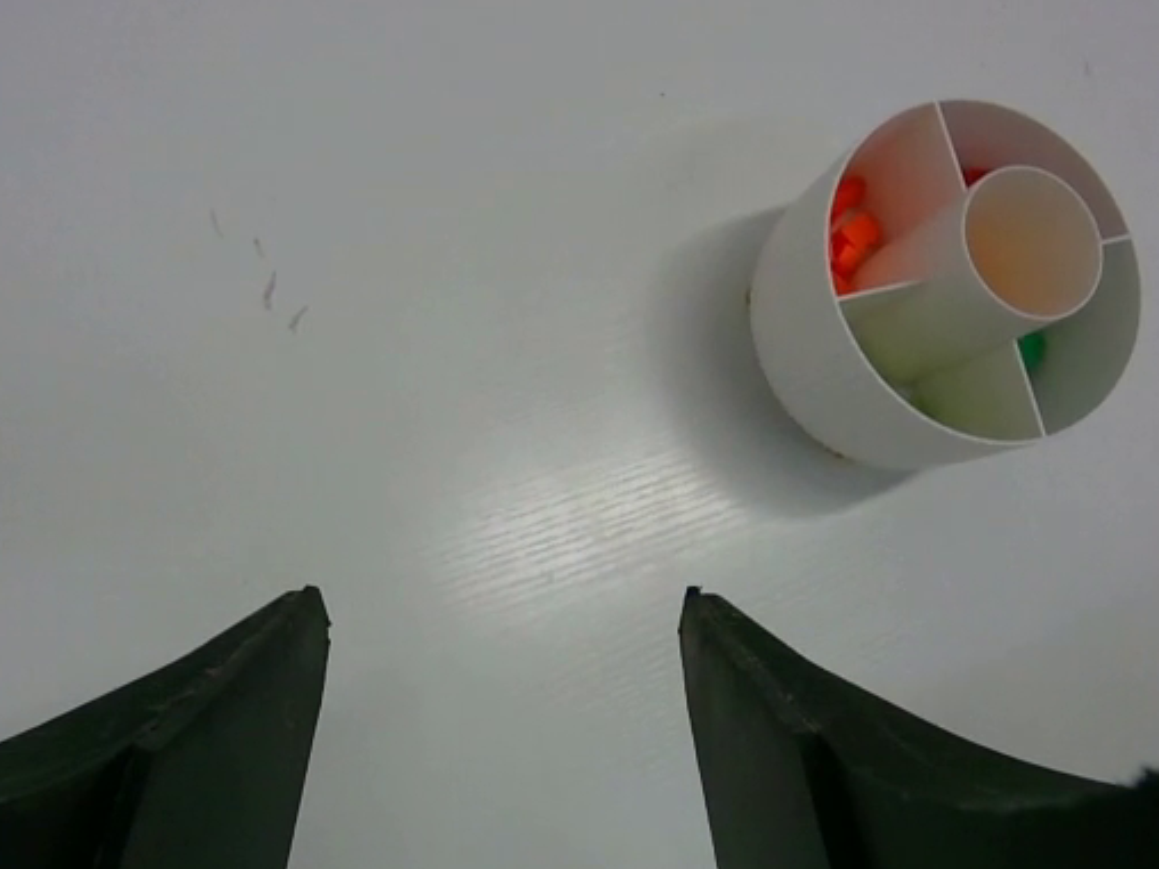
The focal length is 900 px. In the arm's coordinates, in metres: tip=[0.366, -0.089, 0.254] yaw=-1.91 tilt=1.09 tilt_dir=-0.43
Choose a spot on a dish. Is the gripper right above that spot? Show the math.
Dish: at (827, 375)
Going straight down, the gripper lands at: (420, 659)
Offset right in the picture ≈ 0.160 m
Offset up in the picture ≈ 0.113 m
Picture right, in the arm's axes = (cos(yaw), sin(yaw)) = (cos(-1.91), sin(-1.91)) = (-0.333, -0.943)
Picture up, in the arm's axes = (-sin(yaw), cos(yaw)) = (0.943, -0.333)
Move = offset right × picture right + offset up × picture up = 0.160 × (-0.333, -0.943) + 0.113 × (0.943, -0.333) = (0.053, -0.189) m
New position = tip + move = (0.366, -0.089) + (0.053, -0.189) = (0.419, -0.278) m
Distance to move = √(0.053² + (-0.189)²) = 0.196 m
Lined up (within 0.02 m)? 0.196 ≥ 0.02, so no
